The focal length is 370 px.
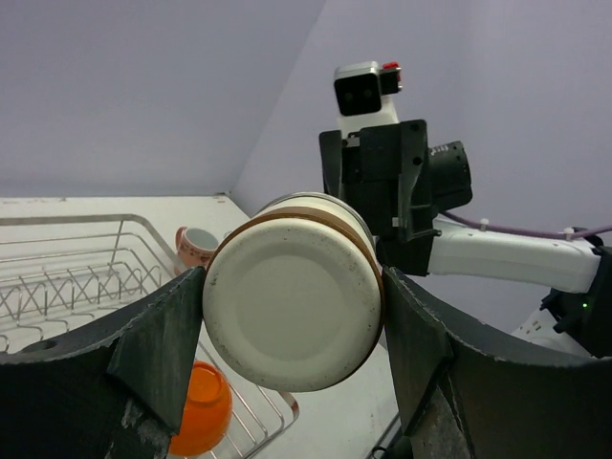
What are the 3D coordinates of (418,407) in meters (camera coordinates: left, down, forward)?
(-0.029, 0.048, 0.102)

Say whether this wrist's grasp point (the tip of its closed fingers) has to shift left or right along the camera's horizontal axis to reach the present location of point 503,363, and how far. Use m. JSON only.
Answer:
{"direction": "right", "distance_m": 0.040}

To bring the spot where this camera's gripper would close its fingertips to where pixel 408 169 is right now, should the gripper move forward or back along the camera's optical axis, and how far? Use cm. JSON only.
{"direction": "forward", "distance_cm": 14.5}

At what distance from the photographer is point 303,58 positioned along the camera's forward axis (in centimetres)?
97.2

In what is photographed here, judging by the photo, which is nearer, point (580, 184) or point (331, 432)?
point (331, 432)

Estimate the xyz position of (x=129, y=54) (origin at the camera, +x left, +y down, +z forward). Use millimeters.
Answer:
(327, -320, 661)

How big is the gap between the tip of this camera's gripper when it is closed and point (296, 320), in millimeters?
21

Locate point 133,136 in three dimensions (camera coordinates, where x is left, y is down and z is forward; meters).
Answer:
(0.374, -0.202, 0.775)

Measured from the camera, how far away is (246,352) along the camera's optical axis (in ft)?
0.43

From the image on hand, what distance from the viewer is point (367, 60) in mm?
876

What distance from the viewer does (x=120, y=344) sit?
0.08 metres

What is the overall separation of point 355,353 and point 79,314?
525 mm

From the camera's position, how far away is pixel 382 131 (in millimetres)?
325

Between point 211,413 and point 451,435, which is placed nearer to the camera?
point 451,435

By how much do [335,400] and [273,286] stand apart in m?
0.58

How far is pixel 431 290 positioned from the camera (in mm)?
847

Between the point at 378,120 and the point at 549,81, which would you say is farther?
the point at 549,81

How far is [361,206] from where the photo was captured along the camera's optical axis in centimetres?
34.1

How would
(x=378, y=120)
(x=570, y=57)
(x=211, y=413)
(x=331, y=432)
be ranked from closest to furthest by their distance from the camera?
1. (x=378, y=120)
2. (x=211, y=413)
3. (x=331, y=432)
4. (x=570, y=57)

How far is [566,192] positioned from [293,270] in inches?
29.76

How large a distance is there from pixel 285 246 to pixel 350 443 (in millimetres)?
569

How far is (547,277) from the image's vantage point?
413mm

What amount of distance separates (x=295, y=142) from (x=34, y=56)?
1.918ft

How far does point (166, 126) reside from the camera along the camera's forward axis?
0.82 m

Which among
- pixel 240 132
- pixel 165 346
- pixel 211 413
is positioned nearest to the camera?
pixel 165 346

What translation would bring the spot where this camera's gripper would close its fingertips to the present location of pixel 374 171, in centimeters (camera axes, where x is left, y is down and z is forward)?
(-6.3, -7.8, 18.3)

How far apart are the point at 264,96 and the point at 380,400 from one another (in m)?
0.77
